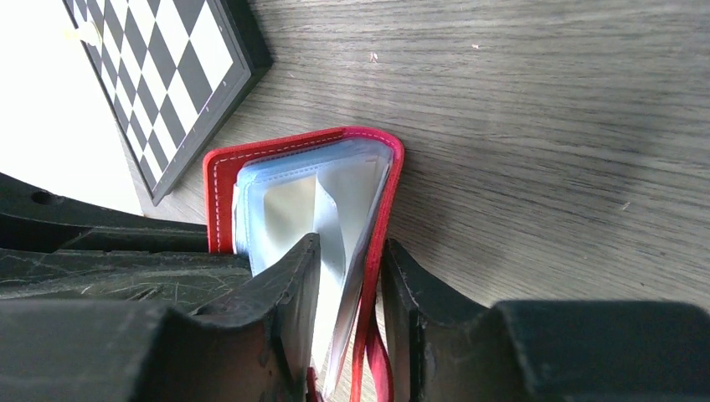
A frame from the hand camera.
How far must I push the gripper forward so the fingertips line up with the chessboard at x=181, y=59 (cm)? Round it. 14
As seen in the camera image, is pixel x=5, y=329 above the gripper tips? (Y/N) N
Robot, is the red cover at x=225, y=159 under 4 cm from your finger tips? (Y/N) N
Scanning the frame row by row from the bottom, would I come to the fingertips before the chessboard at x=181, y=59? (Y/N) Y
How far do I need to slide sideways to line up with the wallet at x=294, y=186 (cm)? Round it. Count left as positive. 2
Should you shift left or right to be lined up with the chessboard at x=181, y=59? left
